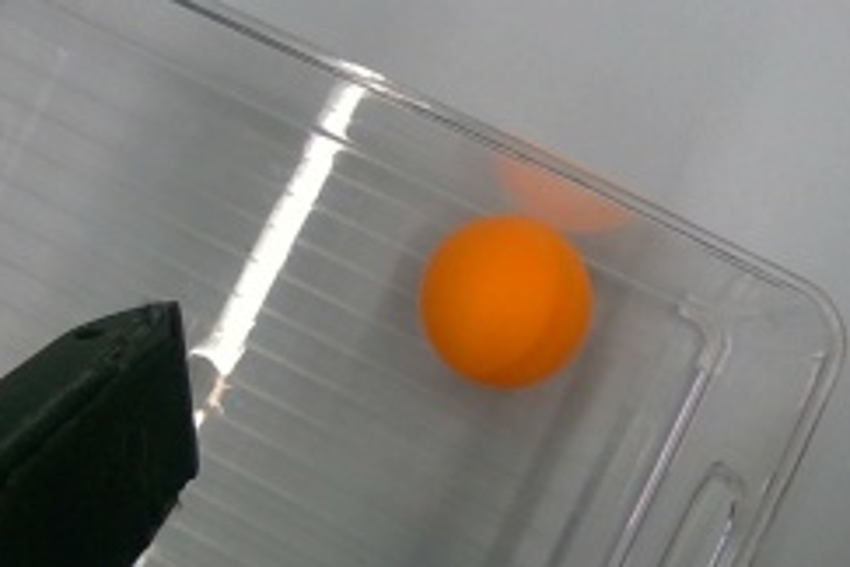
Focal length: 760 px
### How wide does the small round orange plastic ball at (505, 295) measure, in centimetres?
Approximately 3.8 centimetres.

